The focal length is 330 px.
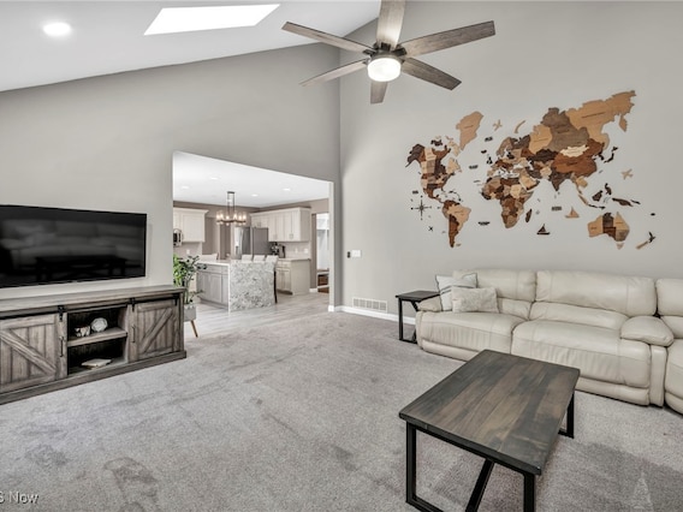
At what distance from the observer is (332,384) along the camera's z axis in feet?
9.72

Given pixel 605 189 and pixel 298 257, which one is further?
pixel 298 257

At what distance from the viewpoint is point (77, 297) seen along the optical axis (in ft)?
10.2

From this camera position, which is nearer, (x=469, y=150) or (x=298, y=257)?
(x=469, y=150)

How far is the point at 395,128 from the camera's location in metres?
5.34

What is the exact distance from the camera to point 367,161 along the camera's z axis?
18.8ft

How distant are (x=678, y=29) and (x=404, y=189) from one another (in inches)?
132

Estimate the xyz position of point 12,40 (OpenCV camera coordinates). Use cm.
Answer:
(-205, -135, 215)

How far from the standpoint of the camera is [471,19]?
4.51 meters

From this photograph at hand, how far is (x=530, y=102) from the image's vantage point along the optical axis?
3995 millimetres

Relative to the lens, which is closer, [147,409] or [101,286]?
[147,409]

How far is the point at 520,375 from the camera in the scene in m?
1.99

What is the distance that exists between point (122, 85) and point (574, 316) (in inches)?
209

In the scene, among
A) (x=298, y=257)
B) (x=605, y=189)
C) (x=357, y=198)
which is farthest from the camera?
(x=298, y=257)

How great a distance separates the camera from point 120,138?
3.60m

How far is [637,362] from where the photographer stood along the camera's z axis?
2415 mm

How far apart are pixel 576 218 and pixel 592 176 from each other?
1.60 feet

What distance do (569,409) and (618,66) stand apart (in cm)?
370

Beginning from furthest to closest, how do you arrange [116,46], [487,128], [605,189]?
[487,128] > [605,189] > [116,46]

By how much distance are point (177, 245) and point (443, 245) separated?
756 centimetres

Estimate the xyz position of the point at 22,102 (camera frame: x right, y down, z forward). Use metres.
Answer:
(-2.81, -1.36, 3.03)

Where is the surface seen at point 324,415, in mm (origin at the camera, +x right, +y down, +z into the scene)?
(-122, 1176, 2424)

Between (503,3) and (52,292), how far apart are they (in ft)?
20.3
